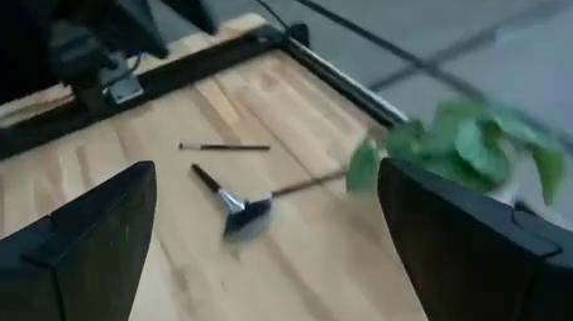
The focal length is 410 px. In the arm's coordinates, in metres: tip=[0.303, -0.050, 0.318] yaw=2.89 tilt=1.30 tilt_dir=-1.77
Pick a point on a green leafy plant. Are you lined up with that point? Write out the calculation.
Green leafy plant: at (474, 145)
Spot straight below the gripper: below the image
Gap right in the image ≈ 0.164 m
Gap up in the image ≈ 0.201 m
Image right, in the arm's axes = (cos(yaw), sin(yaw)) = (cos(2.89), sin(2.89)) = (-0.969, 0.249)
Image up, in the arm's axes = (-sin(yaw), cos(yaw)) = (-0.249, -0.969)
Move = gap right × image right + gap up × image up = 0.164 × (-0.969, 0.249) + 0.201 × (-0.249, -0.969) = (-0.209, -0.154) m
New position = tip + move = (0.303, -0.050) + (-0.209, -0.154) = (0.094, -0.204) m
Length of the move = √((-0.209)² + (-0.154)²) = 0.260 m
Lined up (within 0.02 m)? 0.260 ≥ 0.02, so no
